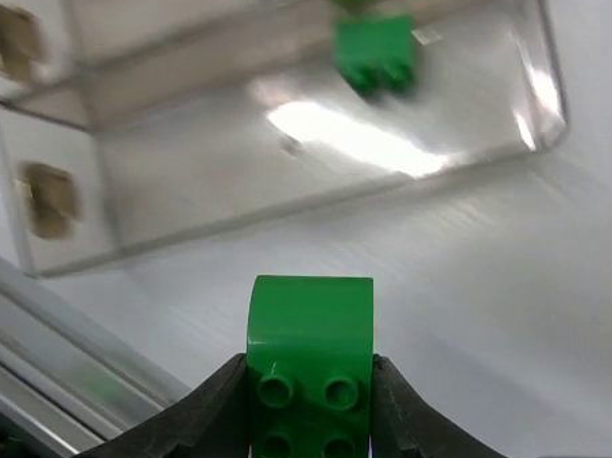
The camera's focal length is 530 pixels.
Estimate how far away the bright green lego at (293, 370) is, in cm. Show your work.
Real size ≈ 3.0 cm
Edge pixels: (248, 369), (370, 372)
Apparent size = √((370 - 248)² + (372 - 369)²) = 122 px
Depth = focal length · real size / apparent size = 530 · 3.0 / 122 = 13.0 cm
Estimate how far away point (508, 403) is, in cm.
24.6
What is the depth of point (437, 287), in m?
0.249
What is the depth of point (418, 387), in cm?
25.6
